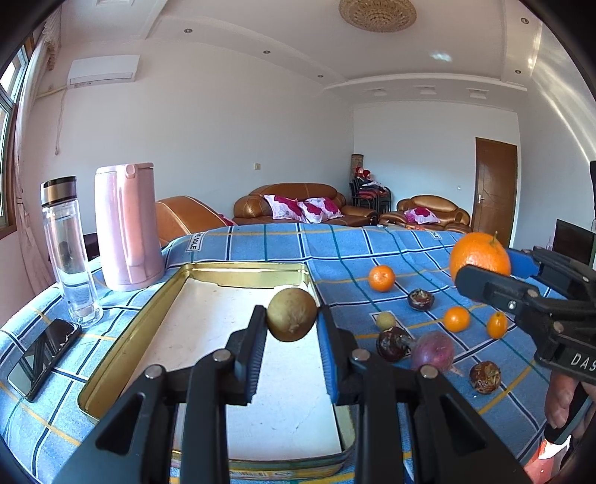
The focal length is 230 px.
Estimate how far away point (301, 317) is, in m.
0.107
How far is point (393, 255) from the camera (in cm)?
48.4
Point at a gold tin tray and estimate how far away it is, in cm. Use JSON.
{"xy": [249, 274], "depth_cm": 35.0}
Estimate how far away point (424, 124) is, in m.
3.265
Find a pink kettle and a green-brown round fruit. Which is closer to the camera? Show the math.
Pink kettle: at (125, 190), depth ≈ 25.5 cm
Green-brown round fruit: at (292, 308), depth ≈ 10.8 cm
Comparison: 10.8 < 25.5
Closer to the camera: green-brown round fruit
